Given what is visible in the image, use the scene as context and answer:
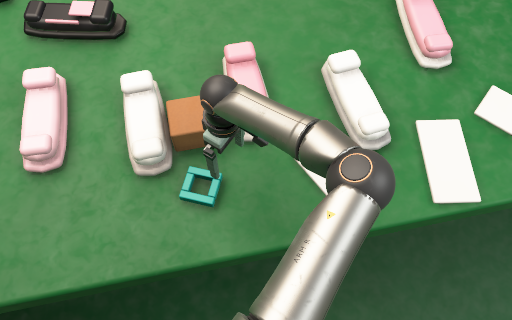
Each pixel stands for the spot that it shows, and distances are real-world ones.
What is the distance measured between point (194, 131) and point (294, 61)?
367mm

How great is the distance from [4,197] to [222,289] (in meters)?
0.855

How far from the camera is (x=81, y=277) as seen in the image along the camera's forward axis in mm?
935

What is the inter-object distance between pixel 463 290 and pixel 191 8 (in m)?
1.364

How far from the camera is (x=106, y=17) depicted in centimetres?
116.3

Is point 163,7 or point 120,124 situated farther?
point 163,7

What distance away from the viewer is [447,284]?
1640mm

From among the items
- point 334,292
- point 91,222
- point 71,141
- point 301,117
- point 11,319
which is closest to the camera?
point 334,292

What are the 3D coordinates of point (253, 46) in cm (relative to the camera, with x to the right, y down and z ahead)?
(-0.6, -28.7, 112.5)

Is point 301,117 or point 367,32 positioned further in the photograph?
point 367,32

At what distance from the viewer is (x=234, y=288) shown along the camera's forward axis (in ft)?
5.346

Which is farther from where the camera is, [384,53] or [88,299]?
[88,299]

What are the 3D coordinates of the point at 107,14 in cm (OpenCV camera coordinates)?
(-39.0, -38.2, 116.7)

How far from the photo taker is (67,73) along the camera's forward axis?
3.843 feet

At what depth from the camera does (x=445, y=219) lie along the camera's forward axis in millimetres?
1034

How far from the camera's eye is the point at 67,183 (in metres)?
1.031

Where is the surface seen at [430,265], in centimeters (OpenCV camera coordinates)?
(65.7, 39.7, 167.1)

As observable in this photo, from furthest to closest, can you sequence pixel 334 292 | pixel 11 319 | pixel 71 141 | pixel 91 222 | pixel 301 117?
pixel 11 319 → pixel 71 141 → pixel 91 222 → pixel 301 117 → pixel 334 292

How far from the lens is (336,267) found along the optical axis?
508 millimetres

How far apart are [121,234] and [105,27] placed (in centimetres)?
57.0

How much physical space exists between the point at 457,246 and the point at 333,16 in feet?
3.356

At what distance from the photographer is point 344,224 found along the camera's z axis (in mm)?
518

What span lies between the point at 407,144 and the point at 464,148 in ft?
0.436
